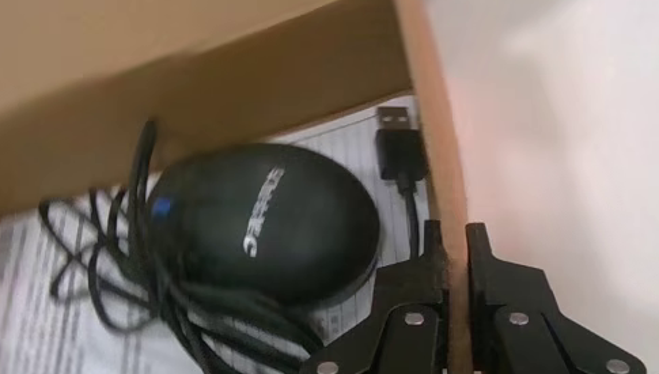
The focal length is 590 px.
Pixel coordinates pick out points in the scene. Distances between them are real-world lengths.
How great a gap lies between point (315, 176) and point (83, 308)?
12.8 cm

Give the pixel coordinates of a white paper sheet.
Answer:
(49,352)

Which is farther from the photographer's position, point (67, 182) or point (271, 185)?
point (67, 182)

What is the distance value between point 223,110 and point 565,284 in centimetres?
15.1

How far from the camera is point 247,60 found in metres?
0.227

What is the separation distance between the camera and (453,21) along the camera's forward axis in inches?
10.31

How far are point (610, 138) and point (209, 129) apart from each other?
162mm

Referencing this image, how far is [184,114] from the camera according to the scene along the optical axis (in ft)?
0.833

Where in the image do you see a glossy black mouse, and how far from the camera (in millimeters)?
[266, 223], 204 millimeters

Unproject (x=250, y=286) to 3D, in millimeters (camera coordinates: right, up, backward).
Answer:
(-26, -34, -203)

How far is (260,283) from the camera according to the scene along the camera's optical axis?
0.663 ft

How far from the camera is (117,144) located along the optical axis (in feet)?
0.883

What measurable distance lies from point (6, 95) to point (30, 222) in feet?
0.217

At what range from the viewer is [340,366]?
100mm

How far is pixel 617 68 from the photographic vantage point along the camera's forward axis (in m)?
0.215

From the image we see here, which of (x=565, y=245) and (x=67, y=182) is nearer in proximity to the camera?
(x=565, y=245)

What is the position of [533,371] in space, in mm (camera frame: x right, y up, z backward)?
(34, -31, -93)

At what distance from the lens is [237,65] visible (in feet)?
0.754

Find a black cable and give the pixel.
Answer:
(171, 313)
